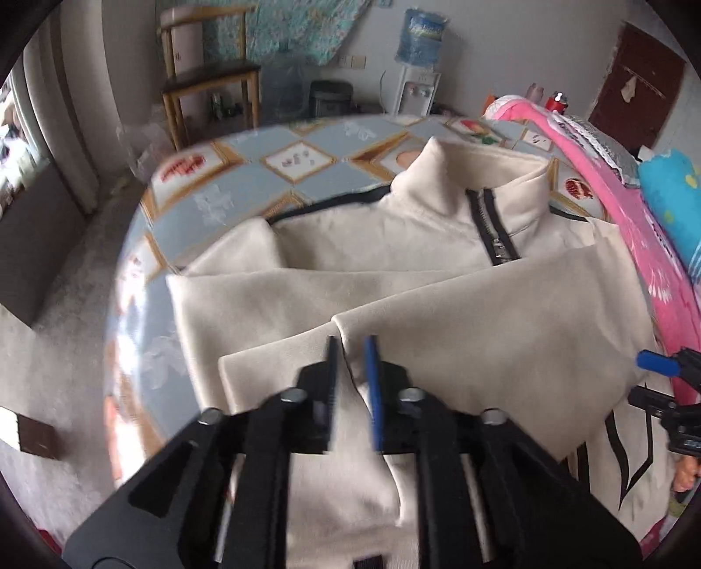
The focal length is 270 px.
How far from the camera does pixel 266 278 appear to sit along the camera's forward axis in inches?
6.43

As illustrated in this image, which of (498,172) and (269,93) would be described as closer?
(498,172)

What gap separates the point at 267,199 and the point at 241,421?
0.206 meters

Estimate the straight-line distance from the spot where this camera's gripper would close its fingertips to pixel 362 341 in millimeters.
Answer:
14

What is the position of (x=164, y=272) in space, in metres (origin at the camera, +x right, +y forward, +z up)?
(-0.151, 0.177, 0.004)

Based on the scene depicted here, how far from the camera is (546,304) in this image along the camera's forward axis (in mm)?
180

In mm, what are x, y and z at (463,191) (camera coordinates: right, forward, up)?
(110, 242, 86)

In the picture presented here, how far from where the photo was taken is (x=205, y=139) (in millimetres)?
1113

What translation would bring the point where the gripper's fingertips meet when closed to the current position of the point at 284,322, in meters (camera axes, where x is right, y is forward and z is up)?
(-0.039, 0.021, 0.009)

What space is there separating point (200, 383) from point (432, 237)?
0.201 meters

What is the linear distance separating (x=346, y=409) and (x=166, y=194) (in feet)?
0.903

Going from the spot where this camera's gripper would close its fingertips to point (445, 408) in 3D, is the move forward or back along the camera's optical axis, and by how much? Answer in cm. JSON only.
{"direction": "back", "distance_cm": 5.9}

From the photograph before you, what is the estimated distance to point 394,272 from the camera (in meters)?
0.190

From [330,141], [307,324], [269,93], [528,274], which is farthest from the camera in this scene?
[269,93]

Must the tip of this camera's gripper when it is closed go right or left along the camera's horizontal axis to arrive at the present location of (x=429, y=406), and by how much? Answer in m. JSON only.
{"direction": "right", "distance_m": 0.024}

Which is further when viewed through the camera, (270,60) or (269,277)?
(270,60)

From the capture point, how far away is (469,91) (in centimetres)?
149.0

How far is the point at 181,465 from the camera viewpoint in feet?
0.158

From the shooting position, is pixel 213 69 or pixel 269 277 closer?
pixel 269 277

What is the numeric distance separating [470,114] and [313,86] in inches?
48.87

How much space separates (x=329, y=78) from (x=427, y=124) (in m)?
1.413

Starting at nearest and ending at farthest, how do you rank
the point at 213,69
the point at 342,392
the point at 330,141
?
1. the point at 342,392
2. the point at 330,141
3. the point at 213,69

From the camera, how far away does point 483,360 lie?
5.94 inches

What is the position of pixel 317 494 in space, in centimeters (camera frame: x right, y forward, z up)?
(-1.7, 10.0, -10.6)

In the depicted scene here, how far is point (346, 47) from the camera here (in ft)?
3.860

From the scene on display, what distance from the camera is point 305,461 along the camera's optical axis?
11.0 cm

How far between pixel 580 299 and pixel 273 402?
0.267 metres
